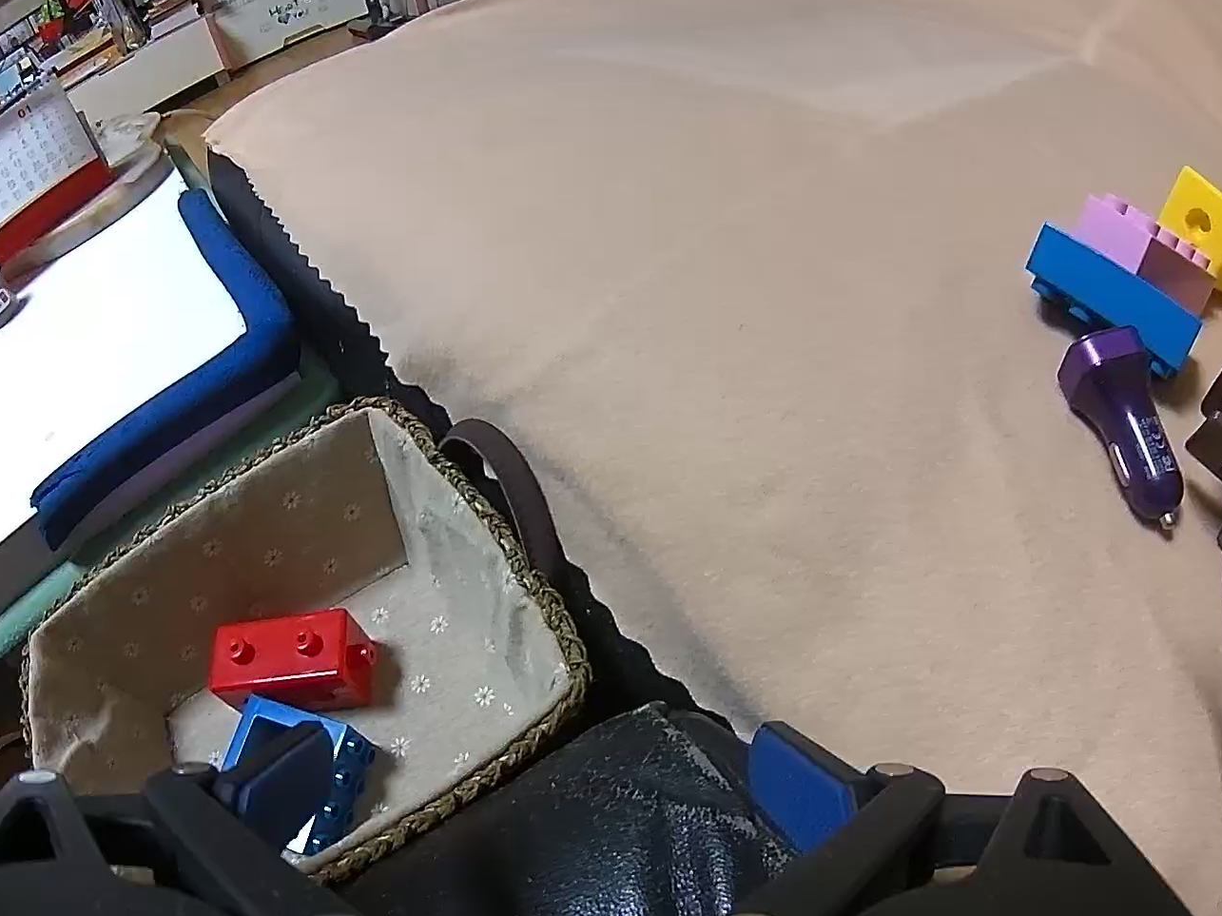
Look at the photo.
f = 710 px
**To put the blue brick located at (1114,296) at the image centre by turning the camera, should the camera turn left or right?**
right

**To reach the purple car charger from the image centre, should the gripper move towards or away from the image's right edge?**
towards

**If the camera were pointing due north, would the red brick located at (291,657) be east or west of the purple car charger?**
west

**Measuring in pixels up from the bottom edge of the photo, is the purple car charger at a lesser height than the red brick located at (291,657)?**
no

**In top-left-origin pixel coordinates, is the y of the red brick located at (291,657) minus the y of the purple car charger positive or negative?**
positive

